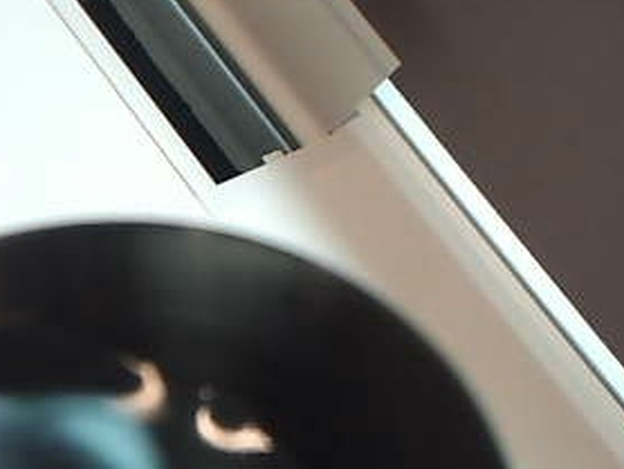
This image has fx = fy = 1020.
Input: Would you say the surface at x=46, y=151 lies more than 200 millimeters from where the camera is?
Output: yes
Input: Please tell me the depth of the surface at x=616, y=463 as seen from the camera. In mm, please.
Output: 512 millimeters
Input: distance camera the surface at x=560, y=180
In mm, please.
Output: 499 millimeters
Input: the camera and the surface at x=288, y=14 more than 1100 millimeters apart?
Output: no
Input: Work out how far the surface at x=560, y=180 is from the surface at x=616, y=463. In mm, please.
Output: 143 millimeters
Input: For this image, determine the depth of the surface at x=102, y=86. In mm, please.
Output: 456 millimeters
